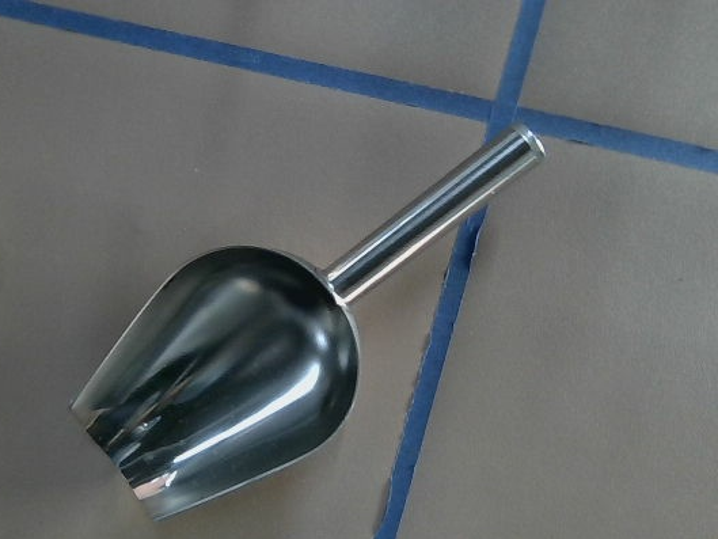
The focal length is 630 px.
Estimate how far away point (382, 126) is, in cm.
29.4
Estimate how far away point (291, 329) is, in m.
0.275
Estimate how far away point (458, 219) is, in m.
0.247
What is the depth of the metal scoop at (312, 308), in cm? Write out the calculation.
Physical size ≈ 23.9 cm
Opposite edges: (113, 461), (535, 139)
Size in the image = √((535 - 113)² + (461 - 139)²) = 531 px
Distance from the camera = focal length × physical size / size in the image = 630 × 23.9 / 531 = 28.4 cm
